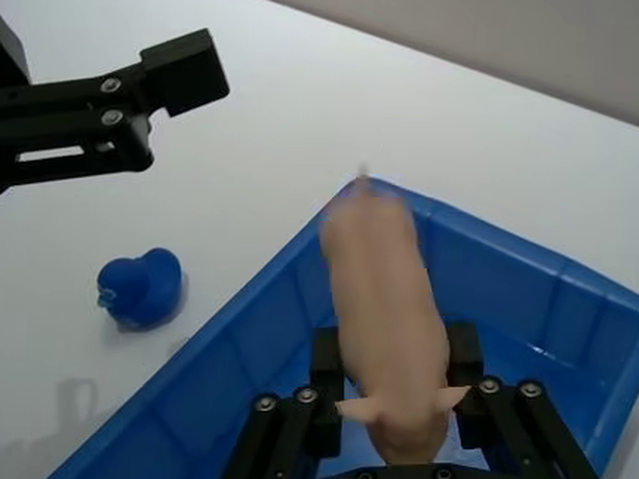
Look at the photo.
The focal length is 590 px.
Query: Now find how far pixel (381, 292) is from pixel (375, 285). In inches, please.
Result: 0.1 inches.
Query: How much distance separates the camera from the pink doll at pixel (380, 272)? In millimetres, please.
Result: 155 millimetres.
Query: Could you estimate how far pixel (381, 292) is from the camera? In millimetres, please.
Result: 154 millimetres.
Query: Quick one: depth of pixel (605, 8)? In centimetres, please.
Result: 40.2 centimetres.
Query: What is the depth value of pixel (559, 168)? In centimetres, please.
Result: 41.6 centimetres.
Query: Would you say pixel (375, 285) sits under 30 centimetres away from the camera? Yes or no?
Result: Yes.
